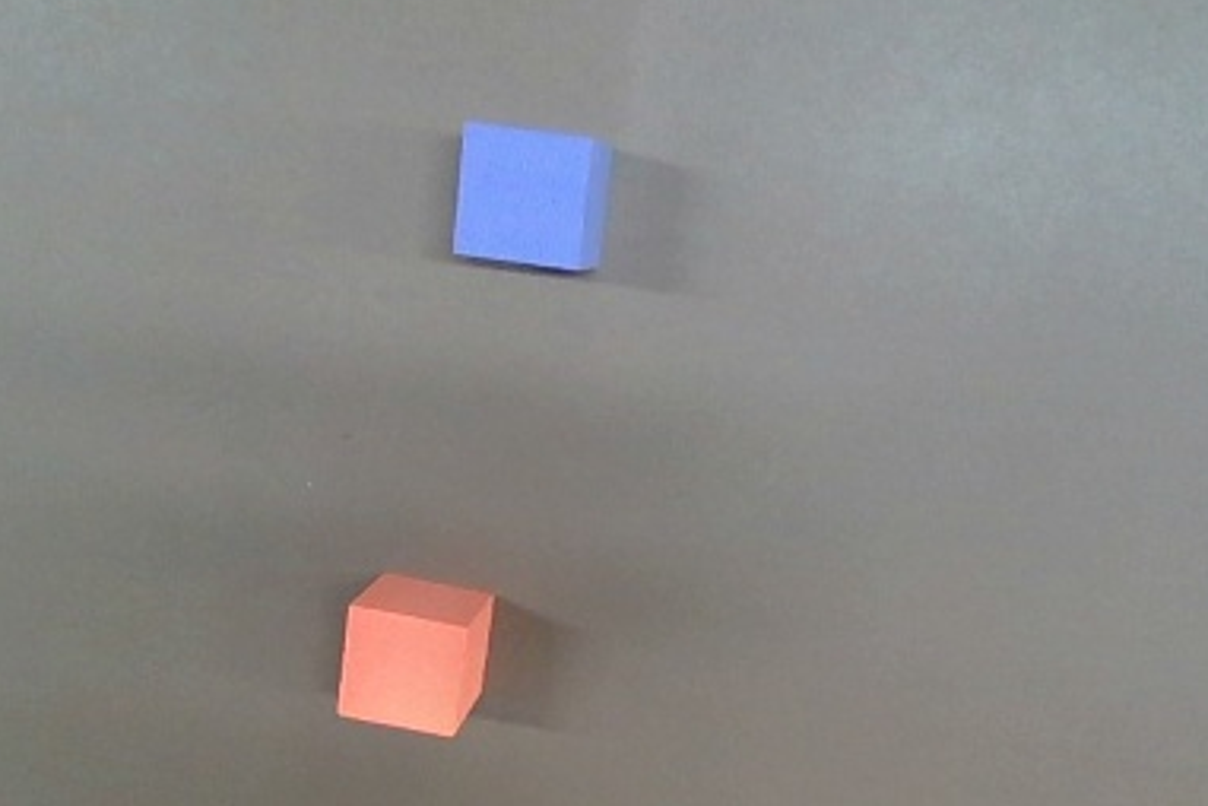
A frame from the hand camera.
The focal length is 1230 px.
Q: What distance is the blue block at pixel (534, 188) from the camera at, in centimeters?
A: ~56.2 centimeters.
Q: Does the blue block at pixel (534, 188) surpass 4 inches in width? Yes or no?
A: No.
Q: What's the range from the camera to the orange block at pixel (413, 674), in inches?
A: ~24.2 inches.
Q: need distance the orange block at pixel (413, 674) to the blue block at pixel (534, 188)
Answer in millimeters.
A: ~244 millimeters.
